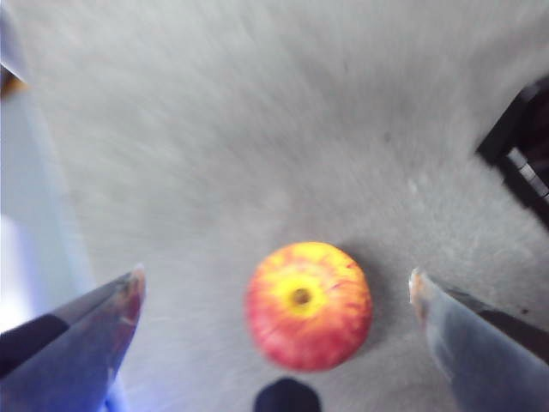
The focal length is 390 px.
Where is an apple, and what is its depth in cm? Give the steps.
Pixel: (307, 296)
Opposite edges: (293, 244), (324, 369)
Size in the image = √((324 − 293)² + (369 − 244)²) = 129 px
Real size ≈ 6.4 cm
Depth = focal length × real size ÷ size in the image = 390 × 6.4 ÷ 129 = 19.3 cm
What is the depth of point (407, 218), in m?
0.262
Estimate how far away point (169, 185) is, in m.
0.294
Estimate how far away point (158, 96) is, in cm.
32.2
